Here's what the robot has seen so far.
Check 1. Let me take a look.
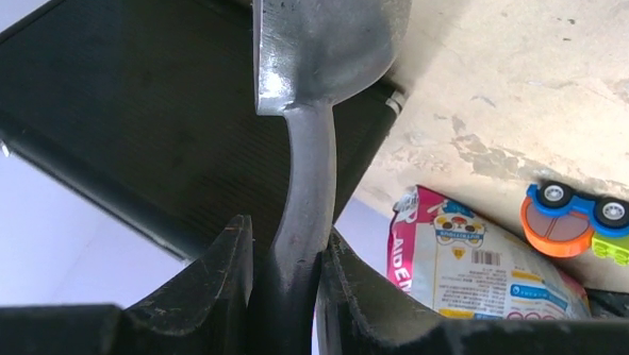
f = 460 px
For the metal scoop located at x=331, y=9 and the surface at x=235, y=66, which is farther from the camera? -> The surface at x=235, y=66.
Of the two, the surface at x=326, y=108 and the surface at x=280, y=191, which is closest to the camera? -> The surface at x=326, y=108.
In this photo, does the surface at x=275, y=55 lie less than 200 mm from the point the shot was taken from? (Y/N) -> Y.
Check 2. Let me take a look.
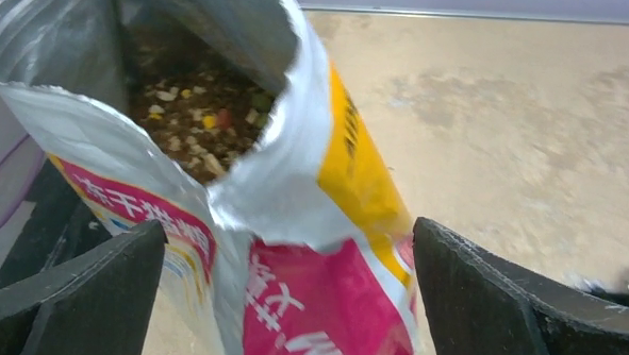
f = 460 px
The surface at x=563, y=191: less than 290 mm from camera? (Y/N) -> N.
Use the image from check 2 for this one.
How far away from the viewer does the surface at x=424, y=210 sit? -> 455 mm.
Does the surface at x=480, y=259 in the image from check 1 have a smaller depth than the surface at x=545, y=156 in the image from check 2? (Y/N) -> N.
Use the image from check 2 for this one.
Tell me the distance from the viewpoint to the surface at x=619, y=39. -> 565 mm.
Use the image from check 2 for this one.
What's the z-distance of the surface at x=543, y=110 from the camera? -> 513 mm.
